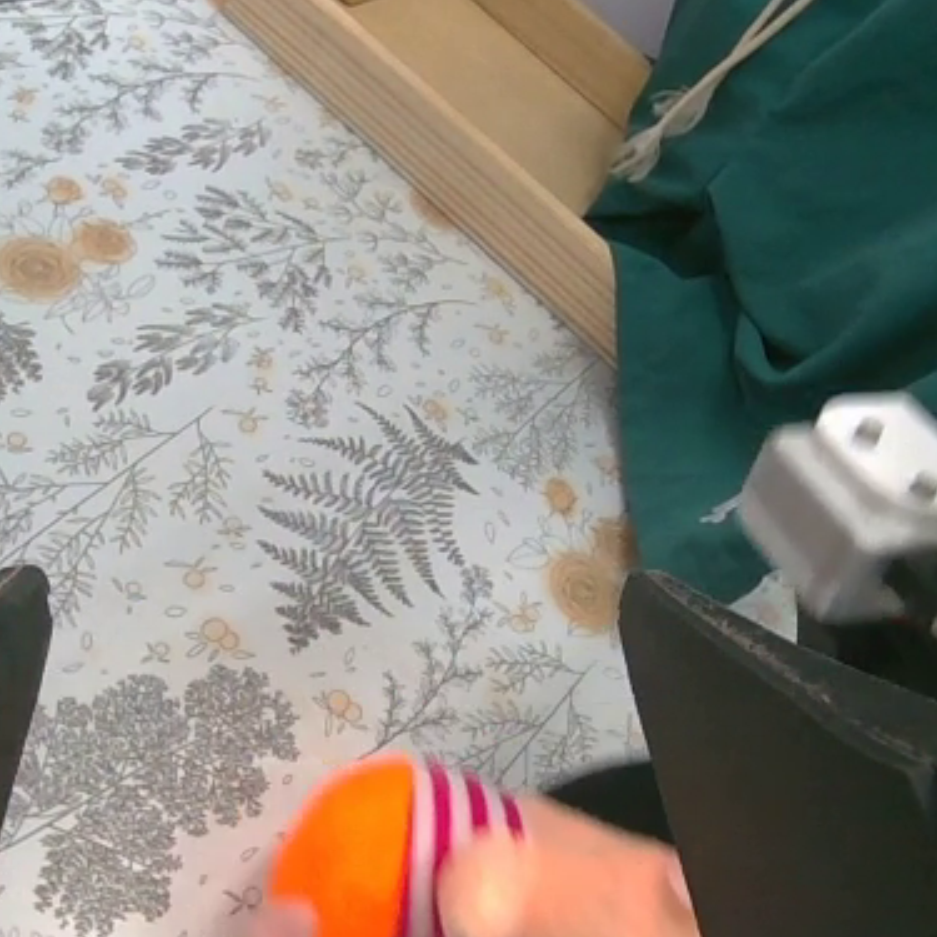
> Going by the picture, should the green cloth located at 913,141 be shifted left or right to make it more off-centre?
Right.
> If the picture stays fixed, which way must the frame move to put the green cloth located at 913,141 in the centre, right or left?
Right.
